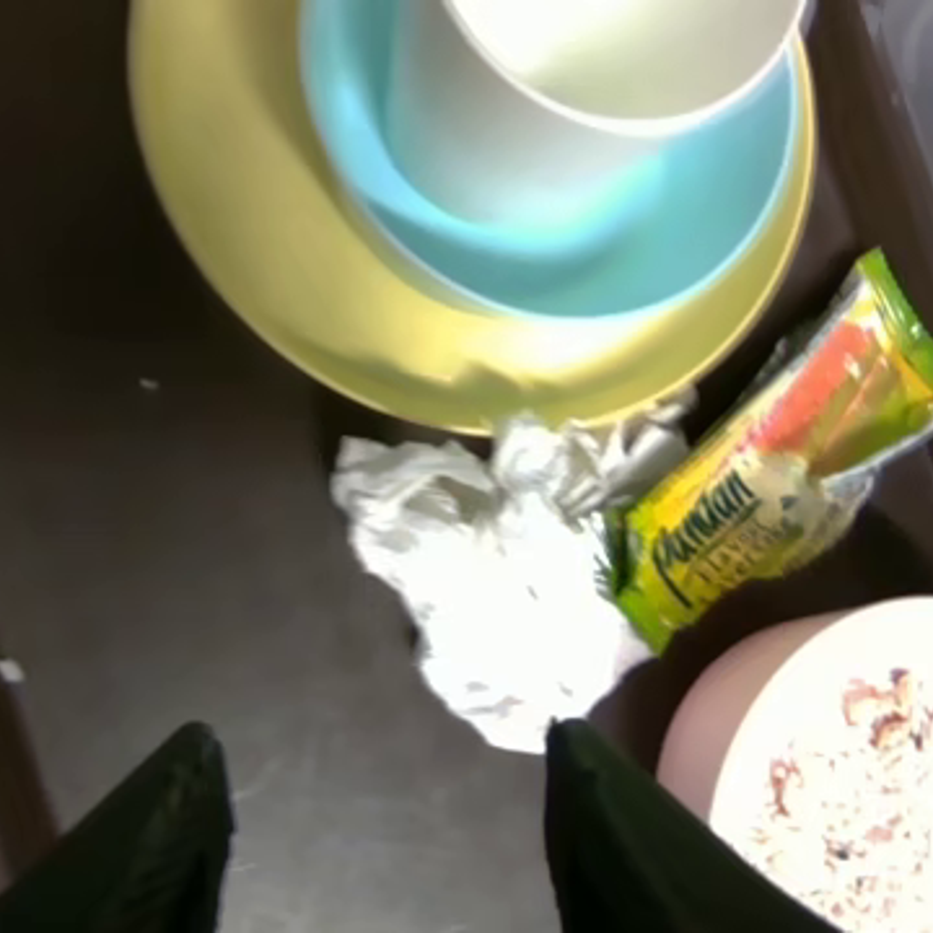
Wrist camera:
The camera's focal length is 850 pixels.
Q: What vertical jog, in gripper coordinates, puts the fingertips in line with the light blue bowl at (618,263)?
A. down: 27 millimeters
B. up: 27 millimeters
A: B
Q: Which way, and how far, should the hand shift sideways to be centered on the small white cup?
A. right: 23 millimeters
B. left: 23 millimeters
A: A
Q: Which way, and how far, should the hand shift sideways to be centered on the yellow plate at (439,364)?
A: Right: 18 millimeters
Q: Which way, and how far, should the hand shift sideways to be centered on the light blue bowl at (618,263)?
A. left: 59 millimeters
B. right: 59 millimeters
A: B
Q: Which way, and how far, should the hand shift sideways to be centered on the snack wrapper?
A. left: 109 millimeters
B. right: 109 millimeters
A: B
